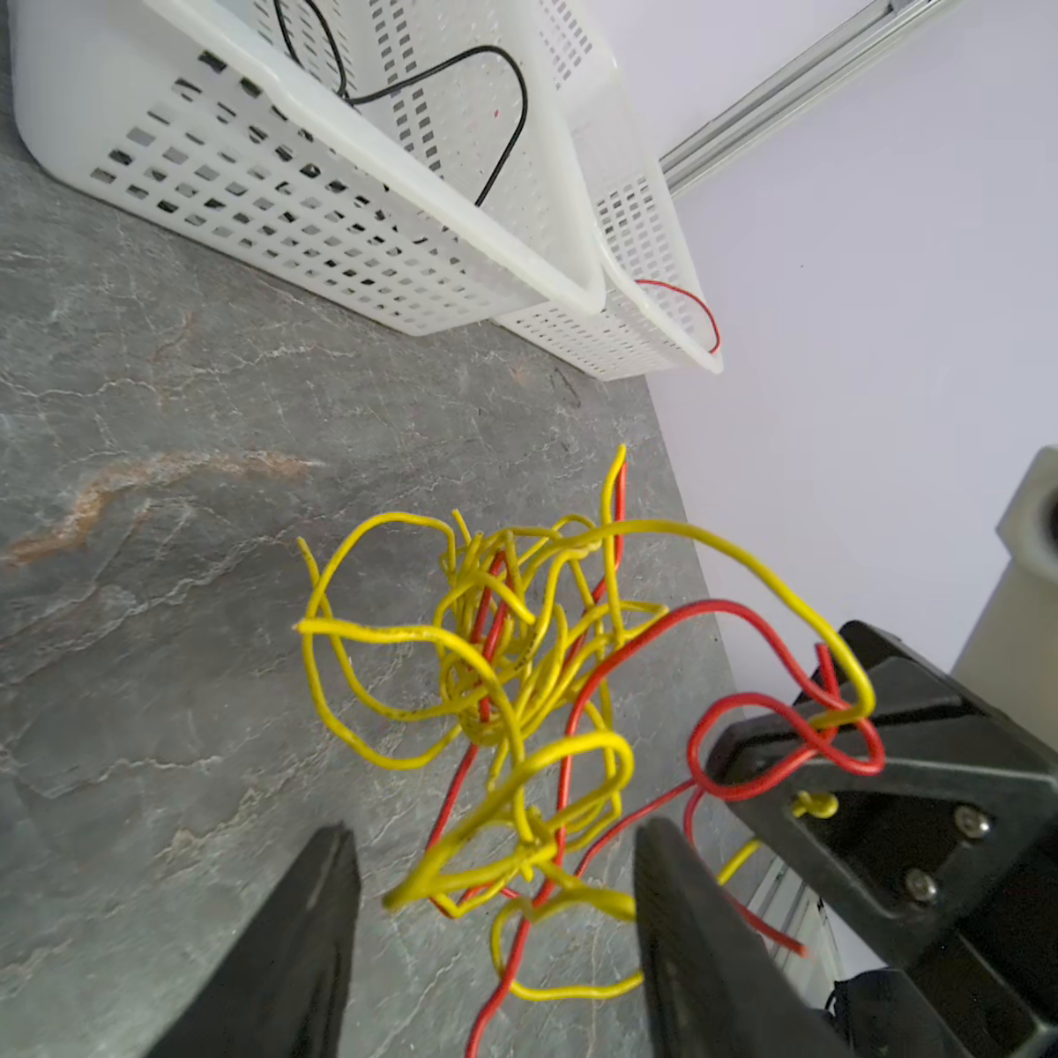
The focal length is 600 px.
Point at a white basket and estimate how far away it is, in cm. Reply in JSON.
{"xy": [177, 119], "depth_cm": 17.4}
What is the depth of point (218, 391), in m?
0.233
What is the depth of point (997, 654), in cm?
17.9
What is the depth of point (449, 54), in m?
0.367
